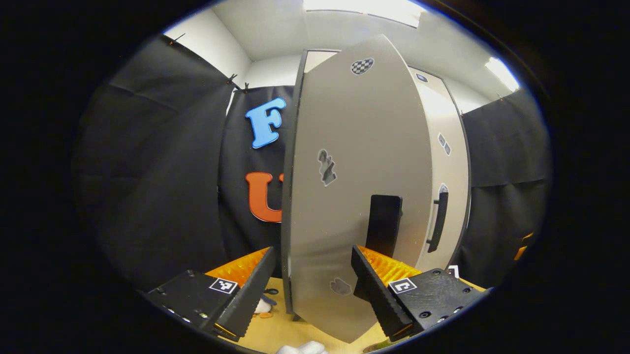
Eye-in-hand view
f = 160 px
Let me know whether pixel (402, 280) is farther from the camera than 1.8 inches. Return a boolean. true
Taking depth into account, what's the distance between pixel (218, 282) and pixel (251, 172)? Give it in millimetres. ~869 millimetres
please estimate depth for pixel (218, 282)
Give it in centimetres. ~6.3 centimetres
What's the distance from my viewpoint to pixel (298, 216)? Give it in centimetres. ~28.6 centimetres
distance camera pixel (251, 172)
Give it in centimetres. ~86.8 centimetres
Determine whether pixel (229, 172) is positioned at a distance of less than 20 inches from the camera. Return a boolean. false
